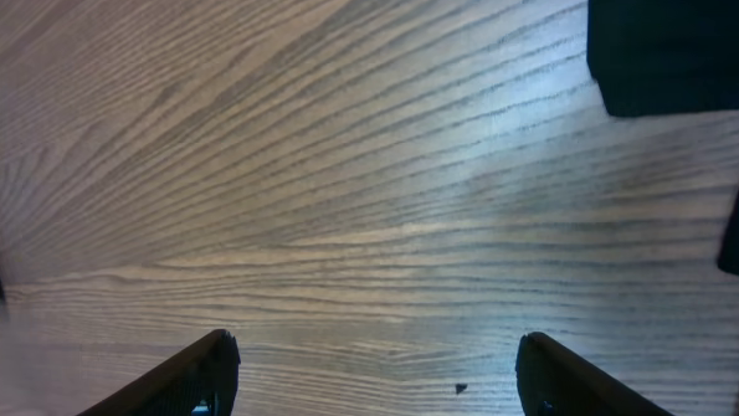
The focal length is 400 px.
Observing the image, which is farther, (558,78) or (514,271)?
(514,271)

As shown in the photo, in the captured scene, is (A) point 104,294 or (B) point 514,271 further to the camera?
(A) point 104,294

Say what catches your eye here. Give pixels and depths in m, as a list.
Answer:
- black cloth (678, 46): 0.143 m

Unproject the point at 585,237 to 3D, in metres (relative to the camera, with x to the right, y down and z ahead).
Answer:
(0.095, 0.013, 0.175)

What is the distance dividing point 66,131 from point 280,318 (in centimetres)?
25.3

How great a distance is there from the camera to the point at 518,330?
0.198 metres

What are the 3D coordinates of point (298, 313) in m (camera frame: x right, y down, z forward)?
(-0.046, 0.069, 0.264)

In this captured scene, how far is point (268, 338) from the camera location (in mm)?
283

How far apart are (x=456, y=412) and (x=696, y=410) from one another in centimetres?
11.1

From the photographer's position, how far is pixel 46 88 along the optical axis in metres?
0.344

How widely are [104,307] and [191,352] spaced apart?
0.372 metres

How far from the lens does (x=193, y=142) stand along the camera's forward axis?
0.903 feet

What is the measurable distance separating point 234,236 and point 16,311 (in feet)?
1.252

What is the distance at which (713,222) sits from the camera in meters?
0.152

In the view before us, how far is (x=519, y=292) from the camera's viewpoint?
0.636 ft

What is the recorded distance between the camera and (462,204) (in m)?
0.198

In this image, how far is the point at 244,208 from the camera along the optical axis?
26.6cm

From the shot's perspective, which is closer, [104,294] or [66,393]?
[104,294]
